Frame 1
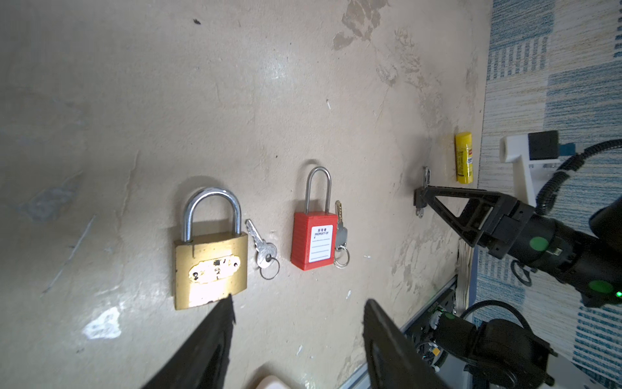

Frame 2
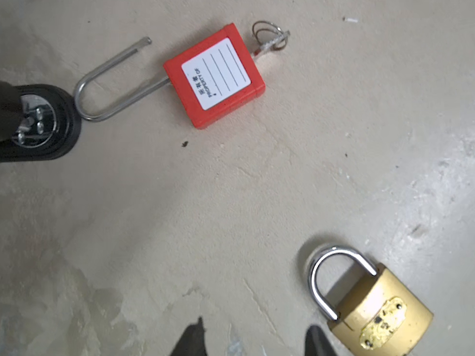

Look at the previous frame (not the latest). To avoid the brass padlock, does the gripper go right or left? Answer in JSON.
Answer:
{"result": "right"}
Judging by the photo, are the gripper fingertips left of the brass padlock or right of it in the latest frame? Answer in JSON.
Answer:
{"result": "left"}
